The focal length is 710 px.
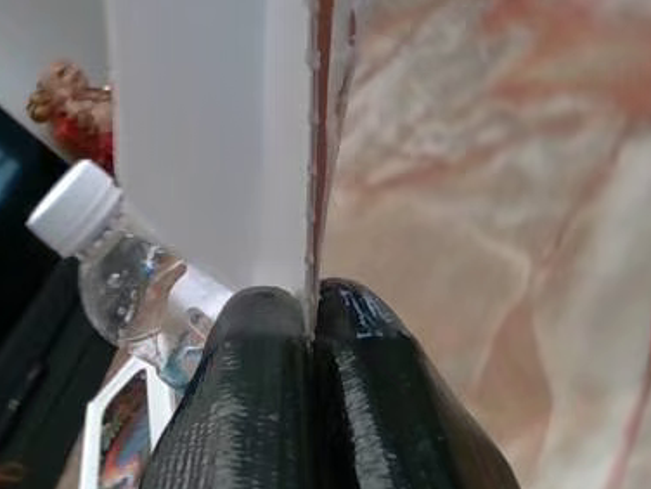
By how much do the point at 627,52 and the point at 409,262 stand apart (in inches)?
5.08

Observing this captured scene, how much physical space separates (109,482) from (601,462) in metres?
0.200

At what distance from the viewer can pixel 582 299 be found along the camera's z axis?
0.235m

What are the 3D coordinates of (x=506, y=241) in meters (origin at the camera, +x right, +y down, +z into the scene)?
(0.070, -0.001, 0.284)

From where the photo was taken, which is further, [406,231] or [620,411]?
[406,231]

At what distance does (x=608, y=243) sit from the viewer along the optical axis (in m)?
0.245

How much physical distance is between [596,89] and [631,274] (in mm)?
117

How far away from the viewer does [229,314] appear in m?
0.080

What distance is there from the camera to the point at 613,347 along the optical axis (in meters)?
0.213

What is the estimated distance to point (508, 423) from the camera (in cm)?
21.9

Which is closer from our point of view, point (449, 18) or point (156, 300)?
point (156, 300)

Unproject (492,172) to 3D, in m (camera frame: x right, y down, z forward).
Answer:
(0.074, -0.032, 0.326)

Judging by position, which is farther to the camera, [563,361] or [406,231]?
[406,231]

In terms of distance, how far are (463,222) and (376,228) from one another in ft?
0.211

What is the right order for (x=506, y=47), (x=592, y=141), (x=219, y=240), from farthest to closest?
(x=506, y=47) → (x=592, y=141) → (x=219, y=240)

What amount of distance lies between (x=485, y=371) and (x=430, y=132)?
19.4 centimetres

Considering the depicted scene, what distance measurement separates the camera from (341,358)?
0.239 feet

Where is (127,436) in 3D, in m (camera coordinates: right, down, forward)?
(-0.091, 0.088, 0.314)

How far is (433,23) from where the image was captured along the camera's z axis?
53.6cm

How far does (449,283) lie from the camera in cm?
29.1

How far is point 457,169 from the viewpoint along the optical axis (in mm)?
352

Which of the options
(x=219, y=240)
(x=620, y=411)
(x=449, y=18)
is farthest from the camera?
(x=449, y=18)
